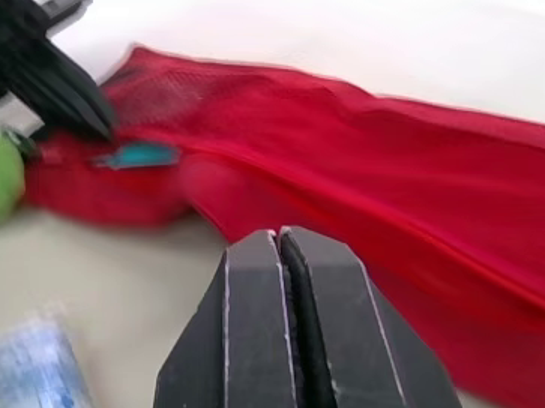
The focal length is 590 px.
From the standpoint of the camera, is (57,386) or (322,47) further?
(322,47)

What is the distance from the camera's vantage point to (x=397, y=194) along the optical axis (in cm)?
27.4

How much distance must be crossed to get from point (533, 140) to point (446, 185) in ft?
0.199

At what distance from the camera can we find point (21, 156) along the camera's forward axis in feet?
0.987

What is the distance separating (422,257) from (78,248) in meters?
0.150

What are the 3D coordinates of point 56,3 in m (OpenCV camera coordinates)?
(-0.122, -0.113, 0.323)

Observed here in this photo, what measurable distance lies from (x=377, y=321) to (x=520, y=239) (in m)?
0.201

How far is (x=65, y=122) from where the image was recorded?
1.035ft

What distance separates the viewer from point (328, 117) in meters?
0.332

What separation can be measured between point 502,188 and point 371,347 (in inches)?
9.11

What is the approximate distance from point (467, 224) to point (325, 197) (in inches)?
2.42

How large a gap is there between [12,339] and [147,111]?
0.182 meters

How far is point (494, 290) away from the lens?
0.717 ft

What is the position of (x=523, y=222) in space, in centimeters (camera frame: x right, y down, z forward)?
(10.6, 0.8, 25.9)

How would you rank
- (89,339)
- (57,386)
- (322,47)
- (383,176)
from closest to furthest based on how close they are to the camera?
1. (57,386)
2. (89,339)
3. (383,176)
4. (322,47)

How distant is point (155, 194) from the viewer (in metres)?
0.281

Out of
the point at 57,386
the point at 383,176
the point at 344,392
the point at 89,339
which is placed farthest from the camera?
the point at 383,176

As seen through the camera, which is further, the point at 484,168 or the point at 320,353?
the point at 484,168

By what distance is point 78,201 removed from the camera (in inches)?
11.21

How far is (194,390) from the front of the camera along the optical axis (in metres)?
0.062

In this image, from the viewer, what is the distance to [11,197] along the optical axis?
0.285 meters

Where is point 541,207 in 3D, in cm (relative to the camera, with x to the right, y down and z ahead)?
(11.7, 0.2, 26.7)

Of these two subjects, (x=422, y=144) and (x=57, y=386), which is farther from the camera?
(x=422, y=144)
